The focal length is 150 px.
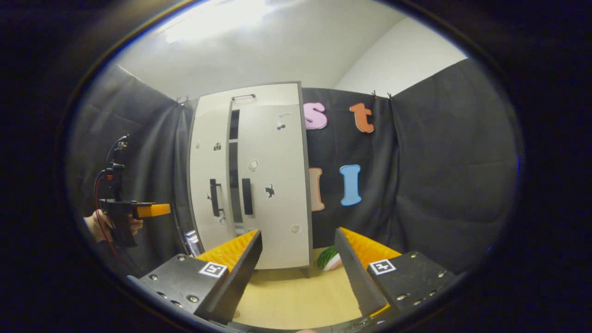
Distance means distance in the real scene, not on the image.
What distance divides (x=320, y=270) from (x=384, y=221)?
0.671 metres

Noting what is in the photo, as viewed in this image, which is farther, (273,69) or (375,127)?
(273,69)

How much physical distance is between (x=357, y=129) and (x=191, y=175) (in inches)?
41.47

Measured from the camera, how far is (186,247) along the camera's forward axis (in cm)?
70.3

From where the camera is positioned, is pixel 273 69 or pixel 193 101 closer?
pixel 193 101

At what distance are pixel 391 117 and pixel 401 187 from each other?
665 millimetres

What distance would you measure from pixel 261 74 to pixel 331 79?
1.402 metres

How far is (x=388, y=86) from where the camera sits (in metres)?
1.169

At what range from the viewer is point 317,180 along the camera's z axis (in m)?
0.919

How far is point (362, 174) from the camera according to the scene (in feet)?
3.123

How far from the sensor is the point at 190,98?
0.943 metres

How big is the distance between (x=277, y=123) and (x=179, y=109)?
101.8 centimetres

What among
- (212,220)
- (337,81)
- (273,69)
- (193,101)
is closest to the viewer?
(212,220)

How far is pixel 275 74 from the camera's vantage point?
2.170m

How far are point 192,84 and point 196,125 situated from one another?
254.9 cm

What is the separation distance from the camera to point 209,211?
486 millimetres

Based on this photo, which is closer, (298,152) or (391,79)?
(298,152)

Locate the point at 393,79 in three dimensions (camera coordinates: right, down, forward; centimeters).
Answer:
(108.8, -115.8, 108.4)

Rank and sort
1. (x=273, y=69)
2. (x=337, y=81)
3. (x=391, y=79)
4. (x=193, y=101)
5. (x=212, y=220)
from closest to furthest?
(x=212, y=220) < (x=193, y=101) < (x=391, y=79) < (x=273, y=69) < (x=337, y=81)

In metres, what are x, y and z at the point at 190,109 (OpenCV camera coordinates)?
(-0.868, -0.560, 0.886)

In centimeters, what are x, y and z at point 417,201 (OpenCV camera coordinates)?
(85.8, 25.6, 76.9)

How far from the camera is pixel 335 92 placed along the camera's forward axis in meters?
0.995

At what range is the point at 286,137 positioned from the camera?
554 millimetres
